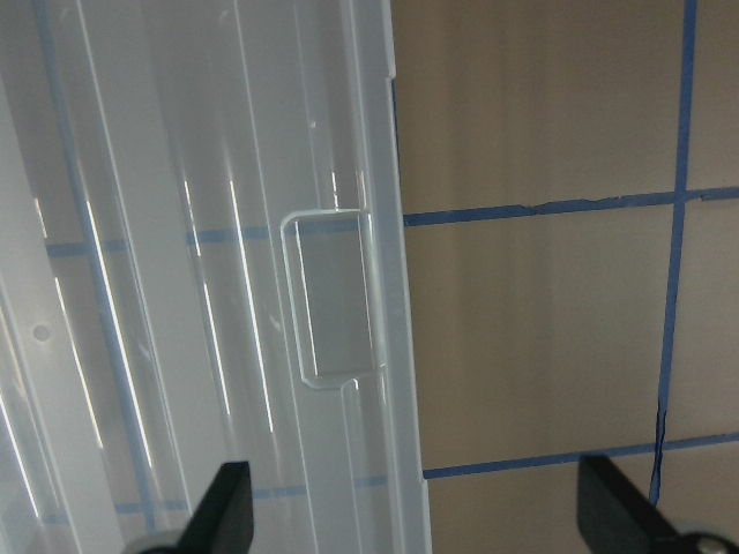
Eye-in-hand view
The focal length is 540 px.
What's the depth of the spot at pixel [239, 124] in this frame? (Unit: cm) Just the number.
40.2

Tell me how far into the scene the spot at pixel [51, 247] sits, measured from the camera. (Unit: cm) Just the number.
41.4

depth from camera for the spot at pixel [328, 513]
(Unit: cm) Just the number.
50.2

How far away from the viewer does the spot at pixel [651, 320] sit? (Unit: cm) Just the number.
47.5

